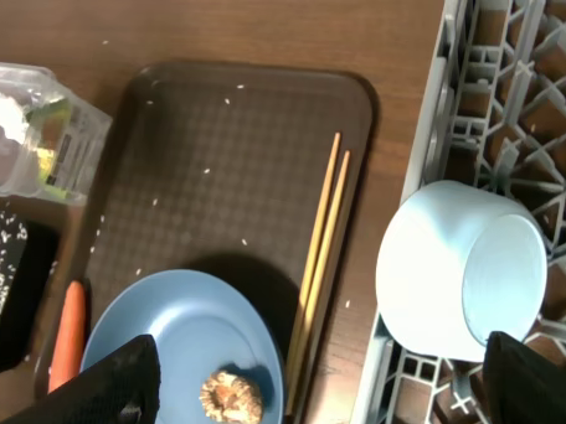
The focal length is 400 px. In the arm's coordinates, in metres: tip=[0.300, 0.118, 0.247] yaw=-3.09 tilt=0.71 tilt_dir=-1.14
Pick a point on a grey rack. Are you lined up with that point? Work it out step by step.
Grey rack: pixel (484, 70)
Going straight down, the gripper lands at: (405, 336)
Gap right in the image ≈ 0.065 m
Gap up in the image ≈ 0.219 m
Image right, in the arm's axes = (cos(yaw), sin(yaw)) = (cos(-3.09), sin(-3.09)) = (-0.999, -0.052)
Image up, in the arm's axes = (-sin(yaw), cos(yaw)) = (0.052, -0.999)
Move = gap right × image right + gap up × image up = 0.065 × (-0.999, -0.052) + 0.219 × (0.052, -0.999) = (-0.054, -0.222) m
Target = tip + move = (0.300, 0.118) + (-0.054, -0.222) = (0.246, -0.104) m
Length of the move = √((-0.054)² + (-0.222)²) = 0.228 m
Lined up (within 0.02 m)? 0.228 ≥ 0.02, so no
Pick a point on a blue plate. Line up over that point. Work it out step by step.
Blue plate: pixel (181, 305)
Going straight down, the gripper lands at: (405, 336)
Gap right in the image ≈ -0.218 m
Gap up in the image ≈ 0.019 m
Image right, in the arm's axes = (cos(yaw), sin(yaw)) = (cos(-3.09), sin(-3.09)) = (-0.999, -0.052)
Image up, in the arm's axes = (-sin(yaw), cos(yaw)) = (0.052, -0.999)
Move = gap right × image right + gap up × image up = -0.218 × (-0.999, -0.052) + 0.019 × (0.052, -0.999) = (0.219, -0.008) m
Target = tip + move = (0.300, 0.118) + (0.219, -0.008) = (0.519, 0.110) m
Length of the move = √(0.219² + (-0.008)²) = 0.219 m
Lined up before moving (within 0.02 m)? 0.219 ≥ 0.02, so no
